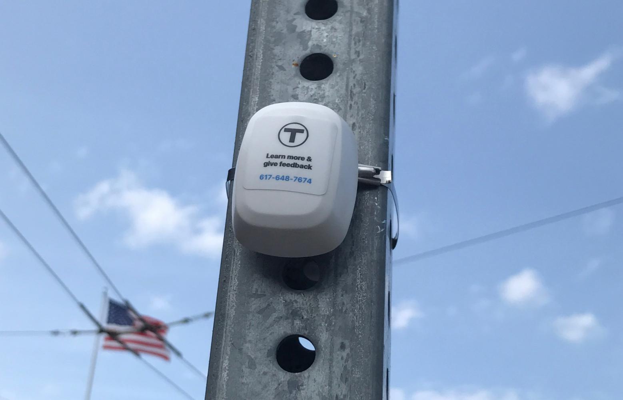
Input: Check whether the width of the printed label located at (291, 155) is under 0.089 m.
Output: yes
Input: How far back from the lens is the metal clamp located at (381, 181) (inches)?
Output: approximately 21.3 in
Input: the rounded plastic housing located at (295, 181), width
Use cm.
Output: approximately 5.5 cm
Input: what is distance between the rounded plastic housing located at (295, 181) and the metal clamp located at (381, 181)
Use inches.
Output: approximately 2.0 in
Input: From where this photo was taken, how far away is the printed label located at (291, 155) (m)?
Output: approximately 0.513 m
